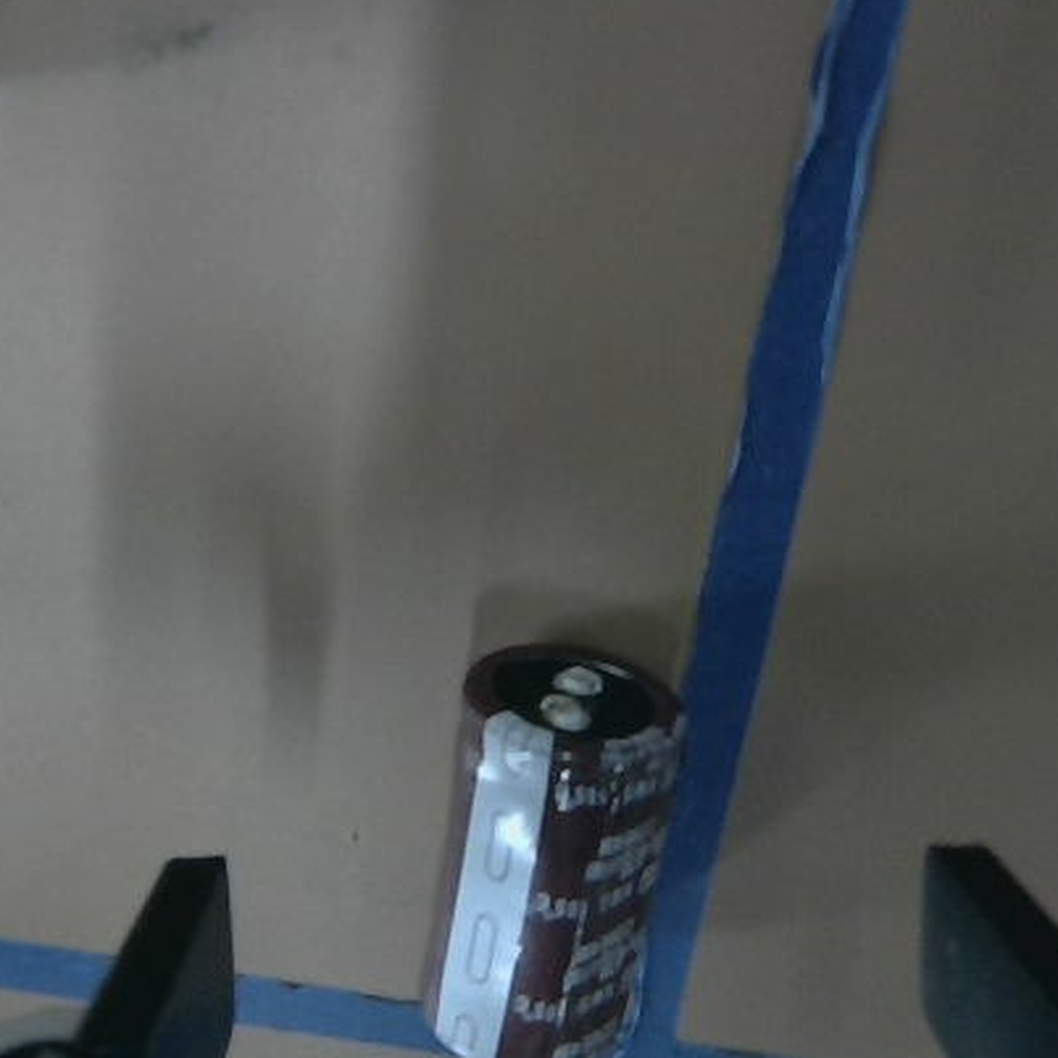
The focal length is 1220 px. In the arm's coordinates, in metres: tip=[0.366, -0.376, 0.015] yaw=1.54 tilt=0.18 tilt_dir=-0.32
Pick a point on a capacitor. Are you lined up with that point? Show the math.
Capacitor: at (567, 730)
Where the gripper would land: (567, 888)
Error right in the image ≈ 0.000 m
Error up in the image ≈ 0.022 m
Image right, in the arm's axes = (cos(yaw), sin(yaw)) = (cos(1.54), sin(1.54)) = (0.031, 1.000)
Image up, in the arm's axes = (-sin(yaw), cos(yaw)) = (-1.000, 0.031)
Move = error right · image right + error up · image up = 0.000 · (0.031, 1.000) + 0.022 · (-1.000, 0.031) = (-0.022, 0.001) m
Target = tip + move = (0.366, -0.376) + (-0.022, 0.001) = (0.344, -0.375) m
Length of the move = √((-0.022)² + 0.001²) = 0.022 m
Lined up (within 0.02 m)? 0.022 ≥ 0.02, so no
